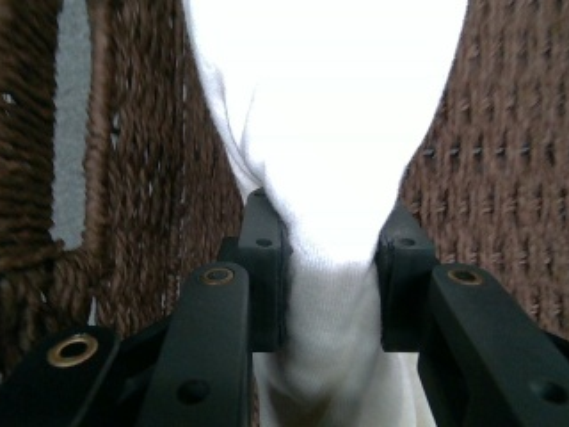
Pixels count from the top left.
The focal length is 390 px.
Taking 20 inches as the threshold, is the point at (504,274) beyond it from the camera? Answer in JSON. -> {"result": false}
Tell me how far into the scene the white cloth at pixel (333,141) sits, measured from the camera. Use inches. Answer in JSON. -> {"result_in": 3.4}
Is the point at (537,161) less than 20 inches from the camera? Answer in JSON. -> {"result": true}
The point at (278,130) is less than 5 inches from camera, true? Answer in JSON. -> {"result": true}
